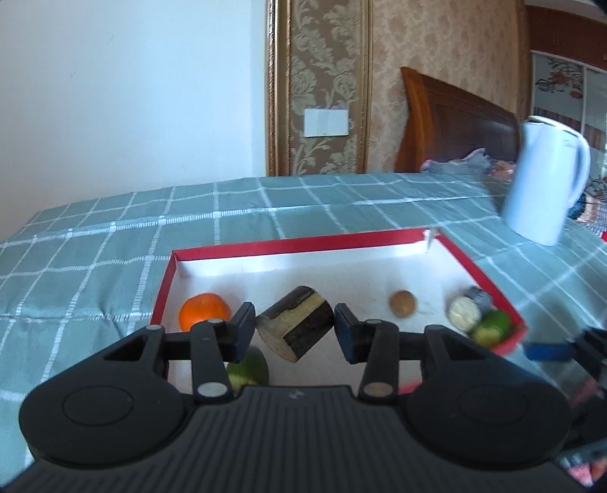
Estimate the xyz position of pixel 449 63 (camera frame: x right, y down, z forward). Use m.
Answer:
(0.811, -0.930, 1.109)

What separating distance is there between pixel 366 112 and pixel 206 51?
0.58m

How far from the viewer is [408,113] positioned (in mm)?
1093

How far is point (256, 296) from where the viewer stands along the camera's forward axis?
27.2cm

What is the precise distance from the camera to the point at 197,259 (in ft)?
0.95

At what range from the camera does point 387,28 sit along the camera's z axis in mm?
848

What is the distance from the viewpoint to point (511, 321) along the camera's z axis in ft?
0.64

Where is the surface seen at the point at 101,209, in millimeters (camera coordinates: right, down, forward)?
(-386, -59, 463)

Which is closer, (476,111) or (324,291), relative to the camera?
(324,291)

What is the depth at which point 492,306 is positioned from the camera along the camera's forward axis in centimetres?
22.0

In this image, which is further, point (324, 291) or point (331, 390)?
point (324, 291)

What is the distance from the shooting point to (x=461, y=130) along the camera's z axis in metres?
1.19

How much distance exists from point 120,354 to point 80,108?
78.6 centimetres

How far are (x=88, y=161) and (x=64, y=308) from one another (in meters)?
0.57

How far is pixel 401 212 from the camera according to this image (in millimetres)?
464

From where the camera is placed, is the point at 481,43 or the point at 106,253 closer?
the point at 106,253

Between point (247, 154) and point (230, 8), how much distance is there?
0.48m
